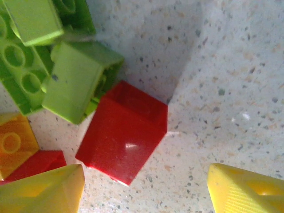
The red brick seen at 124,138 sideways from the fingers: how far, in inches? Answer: 0.4 inches to the left.
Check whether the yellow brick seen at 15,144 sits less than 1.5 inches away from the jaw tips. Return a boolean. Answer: False
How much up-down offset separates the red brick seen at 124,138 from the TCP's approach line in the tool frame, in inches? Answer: 1.0 inches up in the tool frame.
